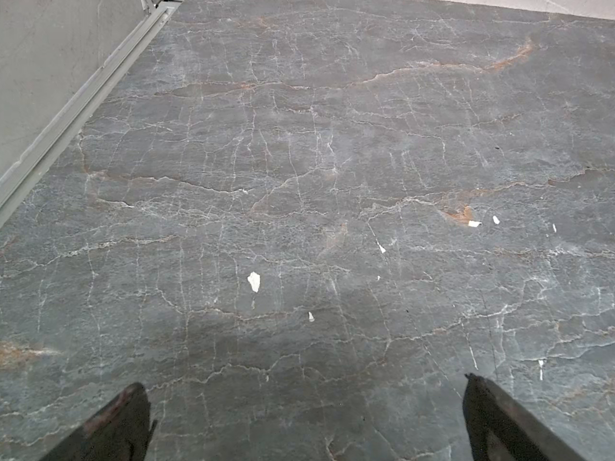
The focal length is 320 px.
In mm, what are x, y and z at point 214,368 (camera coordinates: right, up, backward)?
(-42, -58, -146)

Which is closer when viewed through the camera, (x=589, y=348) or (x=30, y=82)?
(x=589, y=348)

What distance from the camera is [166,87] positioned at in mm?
250

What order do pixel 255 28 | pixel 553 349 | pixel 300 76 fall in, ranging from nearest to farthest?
pixel 553 349
pixel 300 76
pixel 255 28

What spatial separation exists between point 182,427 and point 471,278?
0.498 ft

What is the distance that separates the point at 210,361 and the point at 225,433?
0.028 m

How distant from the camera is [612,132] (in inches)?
9.12

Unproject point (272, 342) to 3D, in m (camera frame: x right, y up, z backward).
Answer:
(-0.016, -0.049, -0.152)

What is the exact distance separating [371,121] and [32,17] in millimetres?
292

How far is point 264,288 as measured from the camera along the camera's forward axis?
0.166 meters

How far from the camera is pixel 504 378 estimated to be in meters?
0.145

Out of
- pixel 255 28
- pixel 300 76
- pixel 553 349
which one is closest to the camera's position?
pixel 553 349

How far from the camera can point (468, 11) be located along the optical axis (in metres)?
0.323

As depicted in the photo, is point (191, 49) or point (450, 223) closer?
point (450, 223)

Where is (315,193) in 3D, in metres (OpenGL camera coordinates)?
(0.005, 0.022, -0.198)

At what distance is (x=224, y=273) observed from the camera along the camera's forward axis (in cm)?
17.0

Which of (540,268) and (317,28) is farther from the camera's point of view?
(317,28)

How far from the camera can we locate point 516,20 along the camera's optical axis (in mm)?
314

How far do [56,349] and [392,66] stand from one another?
11.30 inches

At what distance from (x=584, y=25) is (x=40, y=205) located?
48.3 cm

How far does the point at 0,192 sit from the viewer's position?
25.7 cm

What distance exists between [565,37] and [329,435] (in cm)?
38.3

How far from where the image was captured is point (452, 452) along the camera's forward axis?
13.1 cm
